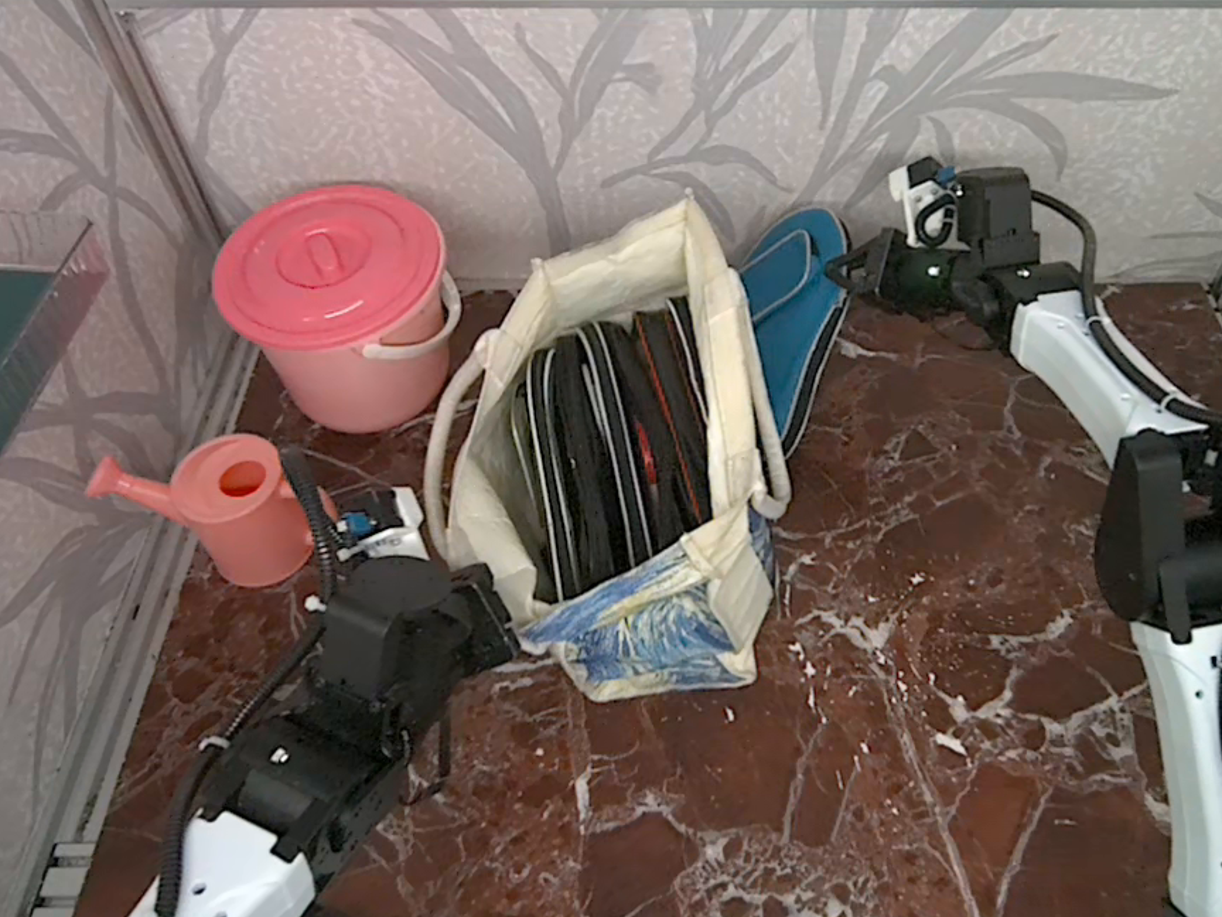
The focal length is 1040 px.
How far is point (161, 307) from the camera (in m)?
1.127
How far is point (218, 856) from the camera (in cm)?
51.7
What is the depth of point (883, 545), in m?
1.017
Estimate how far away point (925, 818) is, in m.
0.852
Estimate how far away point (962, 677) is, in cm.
92.9
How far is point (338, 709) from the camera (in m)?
0.590
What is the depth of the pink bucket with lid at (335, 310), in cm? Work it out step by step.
Real size ~ 24.6 cm
Opposite edges: (335, 190), (335, 430)
Size in the image = 430 - 190 = 240 px
Distance = focal length * real size / size in the image = 1040 * 24.6 / 240 = 106.6 cm
